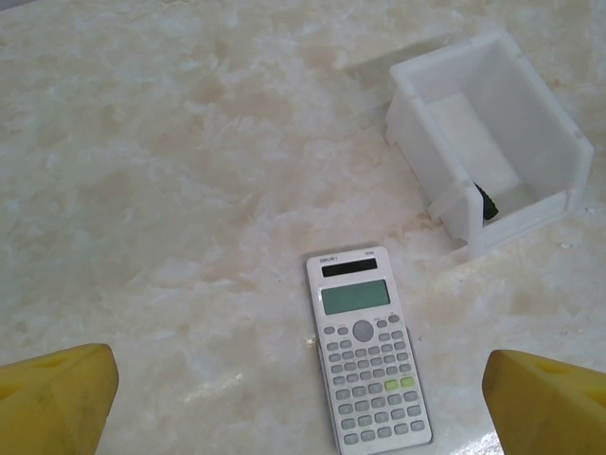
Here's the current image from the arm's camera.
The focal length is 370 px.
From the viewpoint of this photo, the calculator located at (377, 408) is 309 millimeters away.
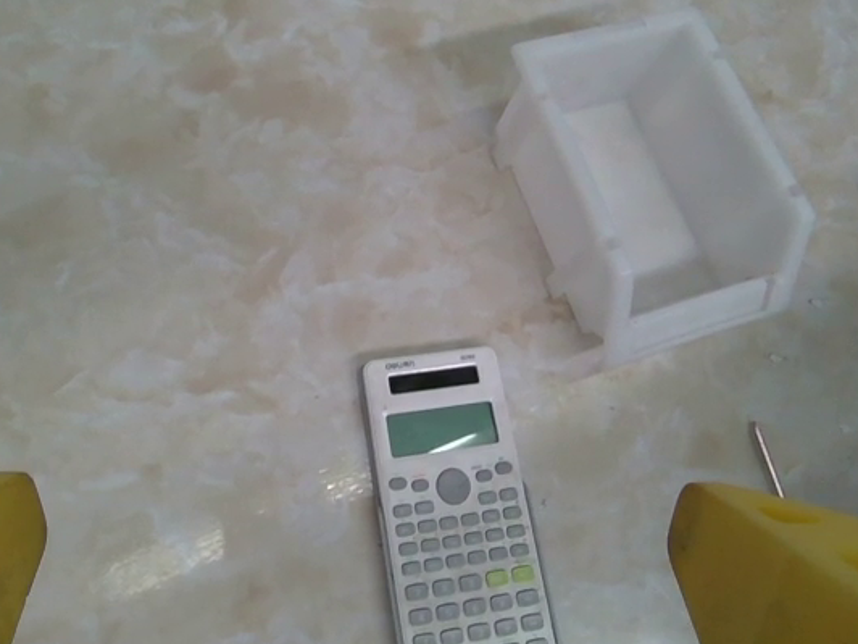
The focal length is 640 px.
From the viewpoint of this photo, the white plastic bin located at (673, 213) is 414 millimeters away.
